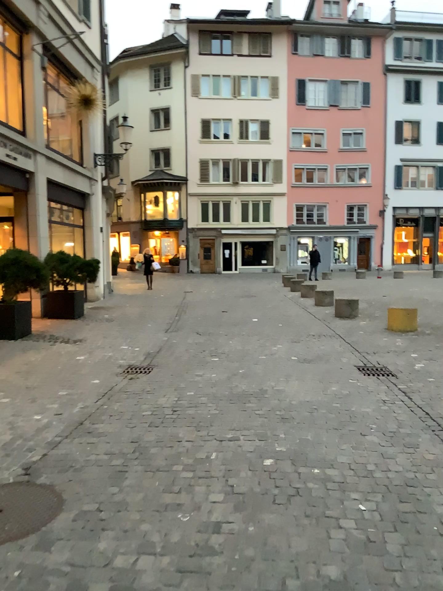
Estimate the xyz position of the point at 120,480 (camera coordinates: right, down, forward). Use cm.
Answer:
(-64, 121, 312)

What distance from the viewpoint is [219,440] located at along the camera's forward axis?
12.3 feet

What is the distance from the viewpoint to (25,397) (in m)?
4.97

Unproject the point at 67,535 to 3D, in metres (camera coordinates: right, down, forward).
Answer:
(-0.78, 1.25, 2.51)

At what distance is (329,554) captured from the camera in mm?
2268

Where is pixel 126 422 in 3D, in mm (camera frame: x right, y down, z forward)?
(-808, 1150, 4250)

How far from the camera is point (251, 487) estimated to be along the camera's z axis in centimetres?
296

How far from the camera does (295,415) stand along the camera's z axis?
170 inches

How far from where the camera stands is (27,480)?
3195mm

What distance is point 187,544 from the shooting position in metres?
2.37

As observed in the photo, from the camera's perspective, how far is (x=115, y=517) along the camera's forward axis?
2.66m

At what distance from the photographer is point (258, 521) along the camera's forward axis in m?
2.56

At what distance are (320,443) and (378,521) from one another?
1123 millimetres

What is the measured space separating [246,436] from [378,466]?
1017mm
